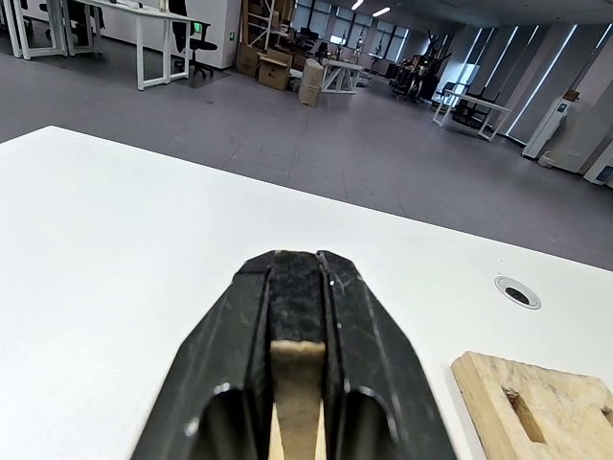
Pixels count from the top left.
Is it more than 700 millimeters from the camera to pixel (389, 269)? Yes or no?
No.
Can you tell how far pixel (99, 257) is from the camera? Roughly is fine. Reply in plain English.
265 millimeters or so.
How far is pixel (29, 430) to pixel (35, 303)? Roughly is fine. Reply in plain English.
It comes to 98 millimeters.
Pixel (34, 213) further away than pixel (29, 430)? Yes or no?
Yes.
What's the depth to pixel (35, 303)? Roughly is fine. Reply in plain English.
Looks like 216 millimeters.
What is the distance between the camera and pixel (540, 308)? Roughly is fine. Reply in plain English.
Approximately 379 millimeters.
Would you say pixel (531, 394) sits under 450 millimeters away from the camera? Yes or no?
Yes.
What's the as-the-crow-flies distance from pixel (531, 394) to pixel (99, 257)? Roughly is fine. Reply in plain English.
Around 383 millimeters, point to point.
